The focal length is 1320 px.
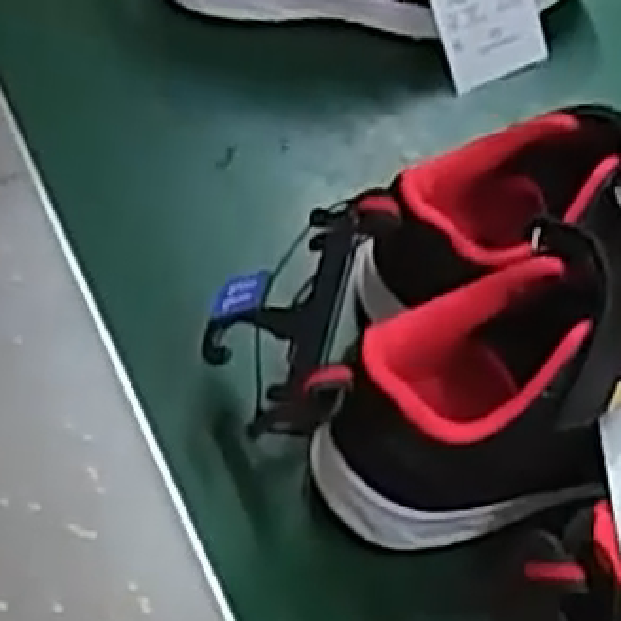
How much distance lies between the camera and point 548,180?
509mm

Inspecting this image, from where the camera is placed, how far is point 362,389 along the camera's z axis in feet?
1.376

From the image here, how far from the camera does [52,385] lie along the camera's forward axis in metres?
0.468

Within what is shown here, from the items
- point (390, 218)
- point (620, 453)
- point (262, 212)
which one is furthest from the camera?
point (262, 212)

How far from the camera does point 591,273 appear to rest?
0.443m

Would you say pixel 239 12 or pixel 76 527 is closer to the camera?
pixel 76 527

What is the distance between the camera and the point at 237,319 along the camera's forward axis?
1.581 feet

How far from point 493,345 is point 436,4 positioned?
0.646 ft

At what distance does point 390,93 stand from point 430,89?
0.018m

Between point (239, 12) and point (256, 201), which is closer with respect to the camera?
point (256, 201)

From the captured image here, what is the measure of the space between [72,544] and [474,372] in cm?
15.1

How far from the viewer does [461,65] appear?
592 millimetres

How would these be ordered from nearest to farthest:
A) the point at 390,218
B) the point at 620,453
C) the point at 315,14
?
the point at 620,453
the point at 390,218
the point at 315,14

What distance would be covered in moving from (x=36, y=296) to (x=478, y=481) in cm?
18.0

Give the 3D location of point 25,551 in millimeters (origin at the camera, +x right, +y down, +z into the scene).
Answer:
(-92, 78, 431)

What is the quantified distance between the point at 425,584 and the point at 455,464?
48 mm

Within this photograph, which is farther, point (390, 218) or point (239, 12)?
point (239, 12)

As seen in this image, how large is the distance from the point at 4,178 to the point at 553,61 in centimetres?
25.1

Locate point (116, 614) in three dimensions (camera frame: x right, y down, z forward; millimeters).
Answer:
(-61, 96, 414)

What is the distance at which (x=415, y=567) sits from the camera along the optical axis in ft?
1.490

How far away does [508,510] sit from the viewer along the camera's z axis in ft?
1.484

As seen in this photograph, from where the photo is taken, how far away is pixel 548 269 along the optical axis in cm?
44.5

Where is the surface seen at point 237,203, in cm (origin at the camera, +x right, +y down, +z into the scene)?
(-3.0, -4.4, 56.2)
